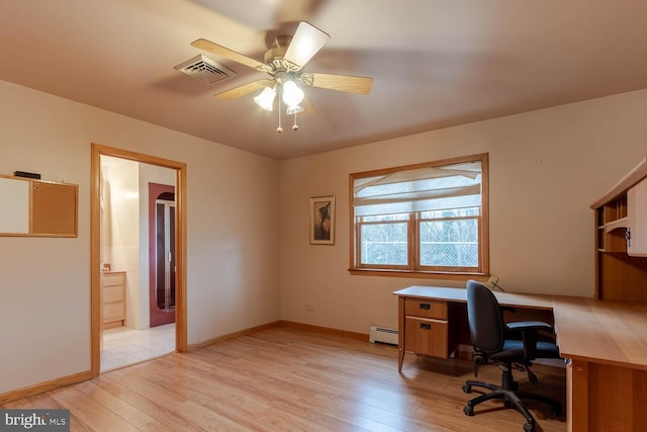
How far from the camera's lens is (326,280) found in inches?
180

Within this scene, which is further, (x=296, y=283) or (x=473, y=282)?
(x=296, y=283)

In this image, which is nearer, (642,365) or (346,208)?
(642,365)

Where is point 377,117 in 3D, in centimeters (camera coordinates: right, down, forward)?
(54, -98, 335)

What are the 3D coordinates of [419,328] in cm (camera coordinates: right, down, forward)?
(88, 103, 307)

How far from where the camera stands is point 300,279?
15.8 ft

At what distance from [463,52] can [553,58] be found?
63 cm

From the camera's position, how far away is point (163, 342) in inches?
161

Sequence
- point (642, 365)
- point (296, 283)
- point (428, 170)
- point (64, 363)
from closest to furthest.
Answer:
1. point (642, 365)
2. point (64, 363)
3. point (428, 170)
4. point (296, 283)

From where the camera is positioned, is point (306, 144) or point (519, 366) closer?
point (519, 366)

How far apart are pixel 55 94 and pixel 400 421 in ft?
12.3

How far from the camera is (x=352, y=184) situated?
438cm

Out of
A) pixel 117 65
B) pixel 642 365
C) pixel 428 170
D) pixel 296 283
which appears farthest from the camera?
pixel 296 283

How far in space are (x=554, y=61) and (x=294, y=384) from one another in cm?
315

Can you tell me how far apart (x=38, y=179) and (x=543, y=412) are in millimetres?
4274

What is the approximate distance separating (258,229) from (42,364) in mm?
2644

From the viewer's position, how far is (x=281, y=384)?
9.41ft

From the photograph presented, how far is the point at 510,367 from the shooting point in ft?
7.85

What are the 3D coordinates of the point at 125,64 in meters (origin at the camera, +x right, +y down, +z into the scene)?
(-1.37, -1.05, 2.31)

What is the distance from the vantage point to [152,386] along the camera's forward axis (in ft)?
9.32

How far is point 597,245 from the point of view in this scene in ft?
9.18

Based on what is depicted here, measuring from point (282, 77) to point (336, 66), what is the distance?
45cm

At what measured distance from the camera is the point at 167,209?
520 cm
